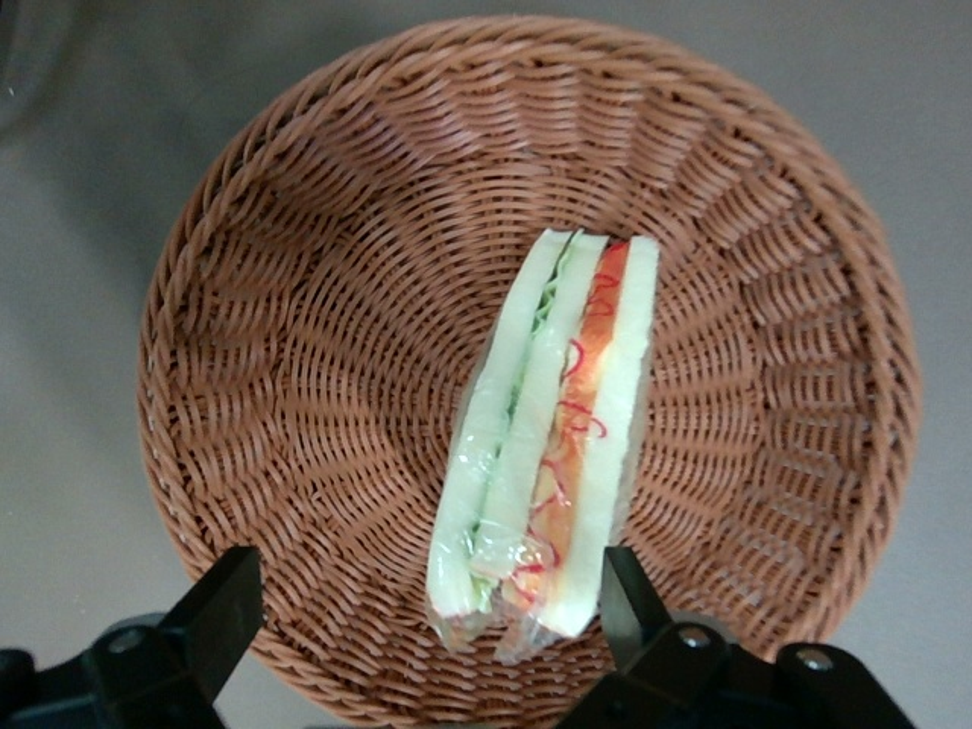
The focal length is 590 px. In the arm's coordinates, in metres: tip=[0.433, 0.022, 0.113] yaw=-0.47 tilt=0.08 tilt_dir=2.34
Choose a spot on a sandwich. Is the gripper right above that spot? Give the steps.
Sandwich: at (547, 439)
Spot straight below the gripper: (446, 561)
Offset right in the picture ≈ 0.028 m
Offset up in the picture ≈ 0.029 m
Picture right, in the arm's axes = (cos(yaw), sin(yaw)) = (cos(-0.47), sin(-0.47)) = (0.892, -0.453)
Picture up, in the arm's axes = (-sin(yaw), cos(yaw)) = (0.453, 0.892)
Move = offset right × picture right + offset up × picture up = 0.028 × (0.892, -0.453) + 0.029 × (0.453, 0.892) = (0.038, 0.013) m
Target = tip + move = (0.433, 0.022) + (0.038, 0.013) = (0.471, 0.035) m
Length of the move = √(0.038² + 0.013²) = 0.040 m
Lined up (within 0.02 m)? 0.040 ≥ 0.02, so no
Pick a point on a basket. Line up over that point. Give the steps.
Basket: at (304, 304)
Spot straight below the gripper: (446, 561)
Offset right in the picture ≈ -0.077 m
Offset up in the picture ≈ 0.068 m
Picture right, in the arm's axes = (cos(yaw), sin(yaw)) = (cos(-0.47), sin(-0.47)) = (0.892, -0.453)
Picture up, in the arm's axes = (-sin(yaw), cos(yaw)) = (0.453, 0.892)
Move = offset right × picture right + offset up × picture up = -0.077 × (0.892, -0.453) + 0.068 × (0.453, 0.892) = (-0.038, 0.096) m
Target = tip + move = (0.433, 0.022) + (-0.038, 0.096) = (0.395, 0.118) m
Length of the move = √((-0.038)² + 0.096²) = 0.103 m
Lined up to begin with (within 0.02 m)? 0.103 ≥ 0.02, so no
